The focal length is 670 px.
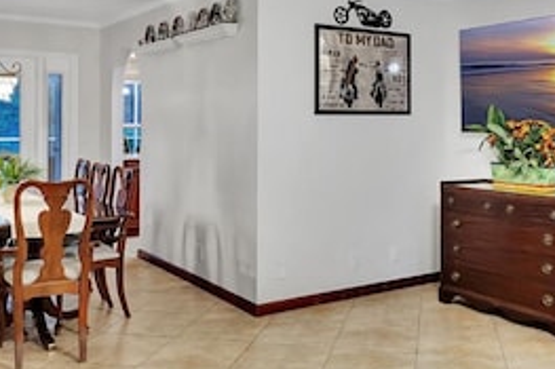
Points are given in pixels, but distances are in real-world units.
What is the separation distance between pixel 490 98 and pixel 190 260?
264 centimetres

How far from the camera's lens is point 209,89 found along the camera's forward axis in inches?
199

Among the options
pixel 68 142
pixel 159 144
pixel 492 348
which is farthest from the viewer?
pixel 68 142

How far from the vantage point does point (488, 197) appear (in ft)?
14.5

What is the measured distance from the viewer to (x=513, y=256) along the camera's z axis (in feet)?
14.0

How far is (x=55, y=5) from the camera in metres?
6.03

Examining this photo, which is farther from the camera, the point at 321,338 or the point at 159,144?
the point at 159,144

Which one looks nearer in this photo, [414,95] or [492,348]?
[492,348]

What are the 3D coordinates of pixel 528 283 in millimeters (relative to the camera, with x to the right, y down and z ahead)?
(1572, 610, 4171)

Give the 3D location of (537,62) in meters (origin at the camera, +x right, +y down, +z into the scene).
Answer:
(1.83, -0.86, 4.52)

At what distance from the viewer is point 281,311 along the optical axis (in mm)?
4651

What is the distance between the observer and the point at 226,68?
4771 millimetres

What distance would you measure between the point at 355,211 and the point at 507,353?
1.50 metres

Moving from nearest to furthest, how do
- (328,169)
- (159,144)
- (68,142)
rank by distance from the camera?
(328,169) < (159,144) < (68,142)

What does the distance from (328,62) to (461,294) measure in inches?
73.6

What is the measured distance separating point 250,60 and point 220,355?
1.85 metres

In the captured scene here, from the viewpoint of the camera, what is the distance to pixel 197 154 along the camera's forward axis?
5.30 meters

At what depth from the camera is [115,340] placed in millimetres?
4212

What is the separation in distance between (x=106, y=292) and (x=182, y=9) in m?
2.23

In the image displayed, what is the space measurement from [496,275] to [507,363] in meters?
0.85

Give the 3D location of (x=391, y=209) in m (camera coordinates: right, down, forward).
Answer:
(0.87, 0.18, 5.09)

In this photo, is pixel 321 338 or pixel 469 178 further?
pixel 469 178

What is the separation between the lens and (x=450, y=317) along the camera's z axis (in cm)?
451
